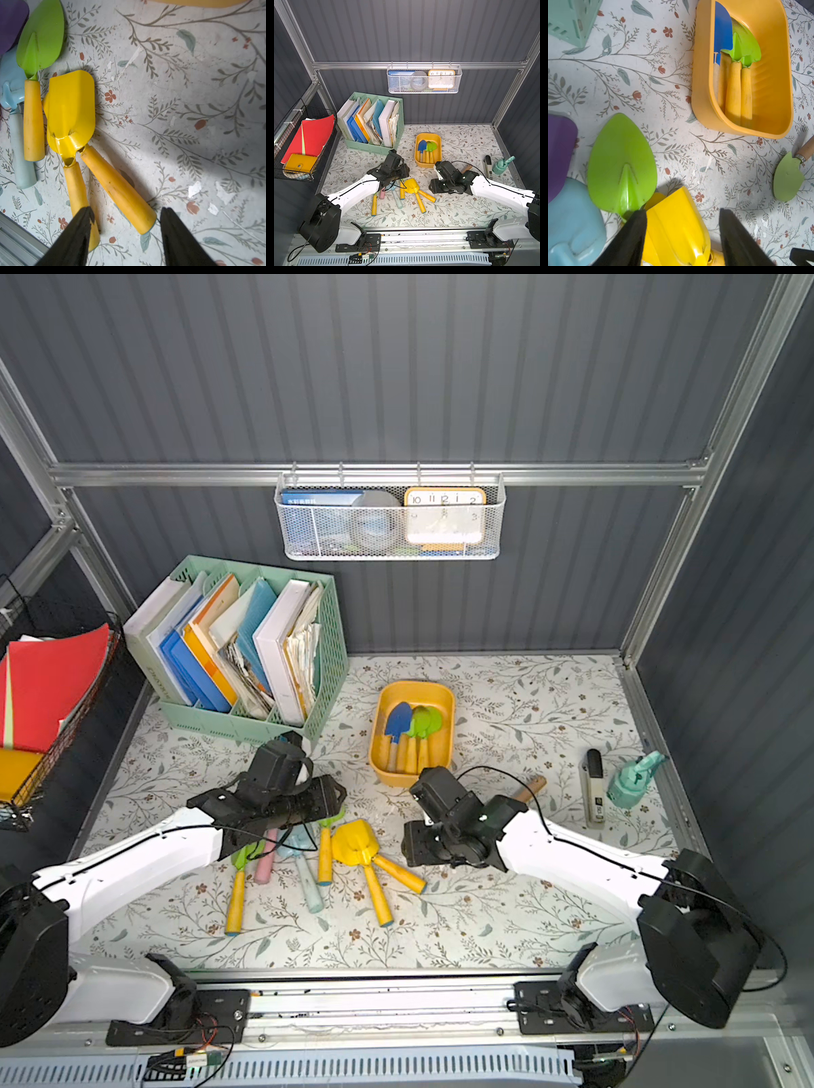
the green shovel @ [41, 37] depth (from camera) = 18.5 centimeters
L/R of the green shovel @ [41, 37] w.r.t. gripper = left
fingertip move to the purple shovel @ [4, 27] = 18.0 centimeters left, then 11.6 centimeters up, then 19.1 centimeters forward
